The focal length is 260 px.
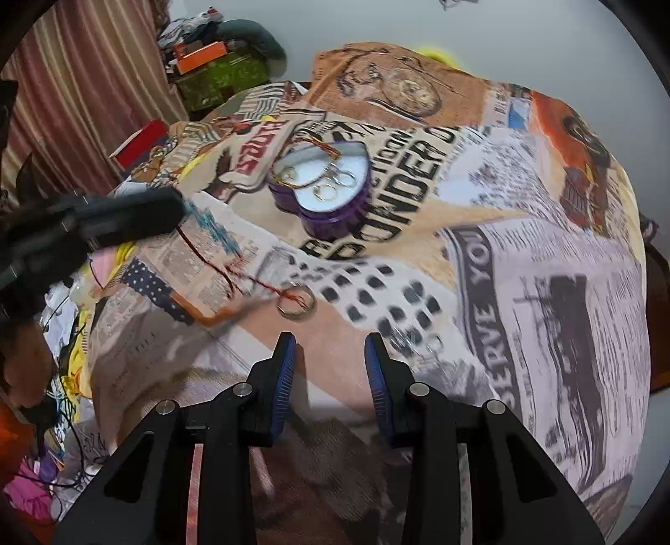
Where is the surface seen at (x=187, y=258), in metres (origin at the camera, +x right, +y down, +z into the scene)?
(-0.129, -0.017, 0.216)

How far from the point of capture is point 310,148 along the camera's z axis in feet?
0.789

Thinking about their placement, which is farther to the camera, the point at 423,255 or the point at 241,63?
the point at 241,63

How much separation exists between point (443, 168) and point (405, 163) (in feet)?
0.133

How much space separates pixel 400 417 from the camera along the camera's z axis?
0.070 metres

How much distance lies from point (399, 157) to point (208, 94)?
4.998ft

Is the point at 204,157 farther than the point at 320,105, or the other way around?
the point at 320,105

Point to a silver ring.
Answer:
[295, 303]

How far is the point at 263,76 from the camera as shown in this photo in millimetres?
1279

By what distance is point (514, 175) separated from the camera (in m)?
0.209

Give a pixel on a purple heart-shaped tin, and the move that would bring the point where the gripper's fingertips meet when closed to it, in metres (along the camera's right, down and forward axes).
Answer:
(335, 218), offset (0.006, -0.082, 0.071)

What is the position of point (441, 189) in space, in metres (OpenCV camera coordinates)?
(0.111, -0.084, 0.221)

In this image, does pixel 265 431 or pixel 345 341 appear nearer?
pixel 265 431

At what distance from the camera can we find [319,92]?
16.70 inches

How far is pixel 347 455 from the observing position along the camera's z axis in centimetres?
9.5

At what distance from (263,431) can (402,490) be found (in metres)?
0.073

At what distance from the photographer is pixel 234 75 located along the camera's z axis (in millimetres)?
1094

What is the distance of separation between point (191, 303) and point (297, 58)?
166.1cm

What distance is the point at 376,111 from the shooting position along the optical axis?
0.402 meters
